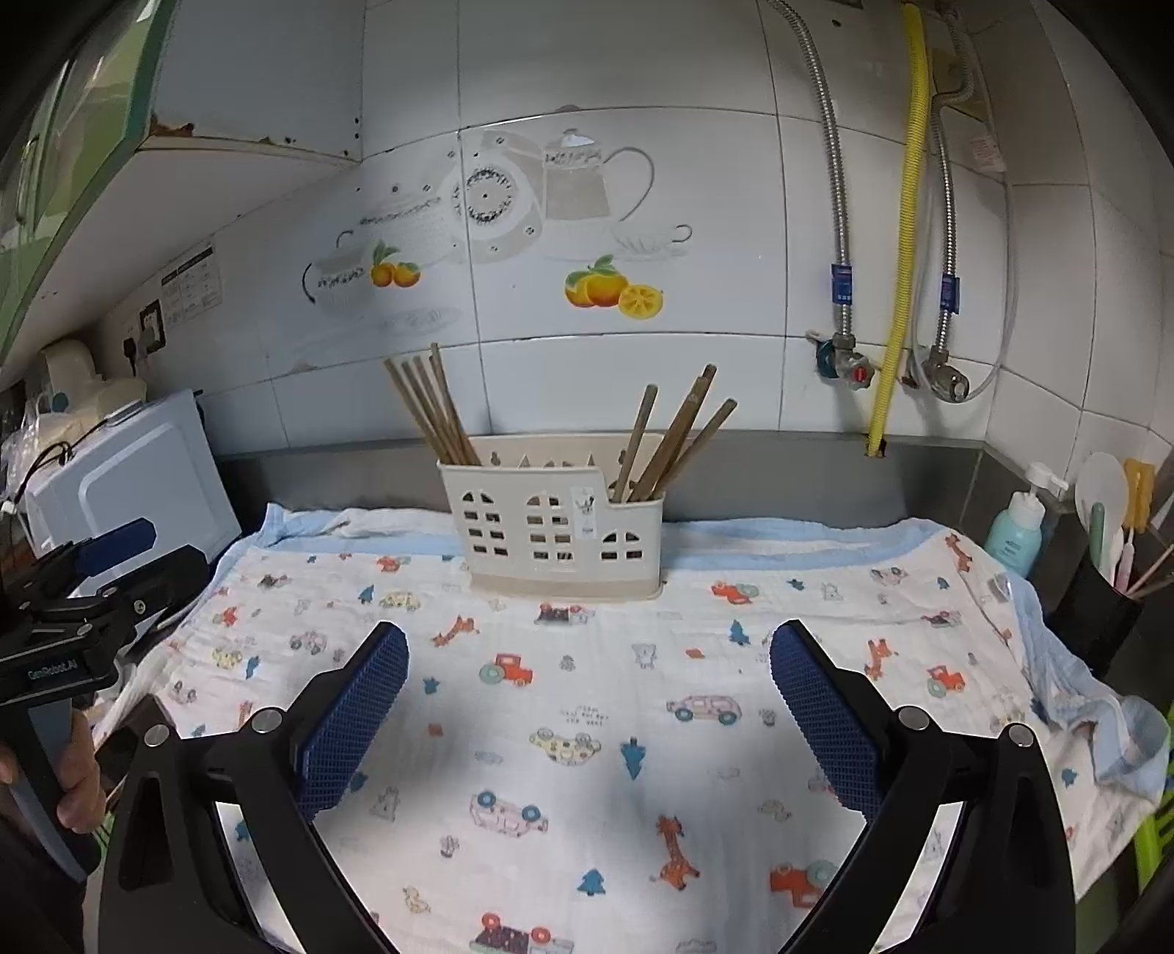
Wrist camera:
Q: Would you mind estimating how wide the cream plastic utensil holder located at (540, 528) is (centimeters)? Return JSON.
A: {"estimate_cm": 18.8}
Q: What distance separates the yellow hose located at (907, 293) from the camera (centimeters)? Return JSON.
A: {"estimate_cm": 34.2}
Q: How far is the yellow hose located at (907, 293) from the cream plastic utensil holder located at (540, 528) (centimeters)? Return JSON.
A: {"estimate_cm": 44.2}
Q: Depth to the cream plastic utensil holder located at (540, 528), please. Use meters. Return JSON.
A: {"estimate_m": 0.389}
